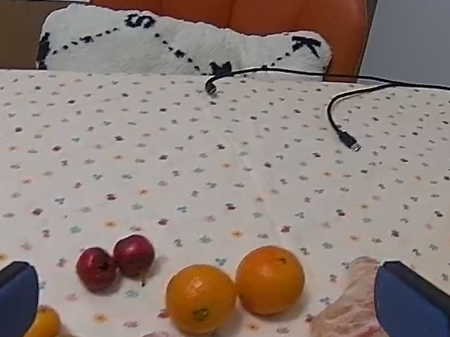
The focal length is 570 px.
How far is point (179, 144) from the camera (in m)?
0.491
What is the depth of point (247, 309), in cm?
32.7
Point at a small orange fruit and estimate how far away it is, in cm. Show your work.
Location: (268, 272)
Endpoints: (270, 246), (270, 315)
Size in pixels = 315 - 246 = 69 px
Actual size ≈ 4.1 cm
Depth = focal length · actual size / size in pixels = 570 · 4.1 / 69 = 33.9 cm
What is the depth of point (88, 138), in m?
0.477
